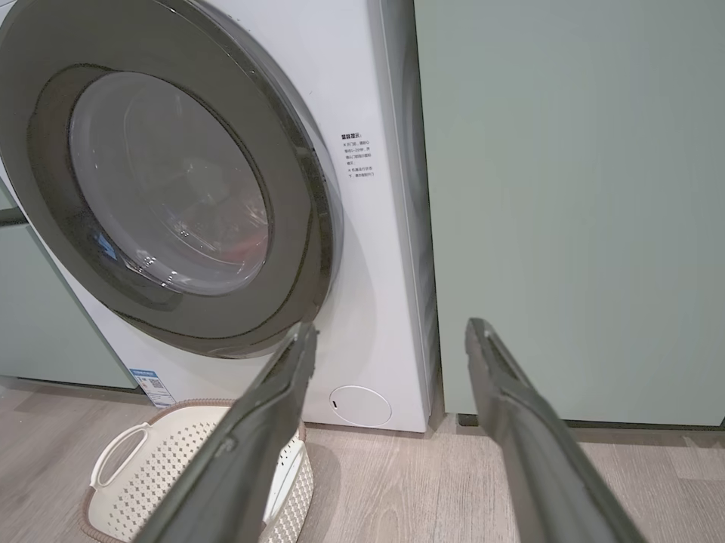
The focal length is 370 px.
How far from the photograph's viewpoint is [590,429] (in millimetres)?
621

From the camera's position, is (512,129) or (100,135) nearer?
(512,129)

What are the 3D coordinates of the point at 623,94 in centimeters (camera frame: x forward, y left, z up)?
(32.2, -24.2, 16.5)

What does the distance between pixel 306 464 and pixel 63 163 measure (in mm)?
550

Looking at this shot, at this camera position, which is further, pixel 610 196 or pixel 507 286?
pixel 507 286

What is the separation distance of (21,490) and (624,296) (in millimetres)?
1157

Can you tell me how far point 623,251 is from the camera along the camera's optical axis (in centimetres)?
39.8

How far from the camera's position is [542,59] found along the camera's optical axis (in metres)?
0.324

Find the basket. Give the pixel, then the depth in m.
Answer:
[131,482], 0.589 m

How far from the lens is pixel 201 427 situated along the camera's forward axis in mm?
665

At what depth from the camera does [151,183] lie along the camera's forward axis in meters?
0.537

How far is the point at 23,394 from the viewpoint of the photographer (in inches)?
41.38

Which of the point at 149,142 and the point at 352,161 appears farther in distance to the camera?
the point at 149,142

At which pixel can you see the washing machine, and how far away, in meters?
(372,98), 0.371 meters

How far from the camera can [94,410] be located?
3.060 feet

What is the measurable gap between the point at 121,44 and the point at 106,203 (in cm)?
24.7

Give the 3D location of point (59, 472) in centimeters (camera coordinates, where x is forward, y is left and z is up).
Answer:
(78.6, 63.8, -42.4)

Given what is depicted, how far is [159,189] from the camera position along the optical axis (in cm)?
54.0

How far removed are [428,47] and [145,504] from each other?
2.501ft
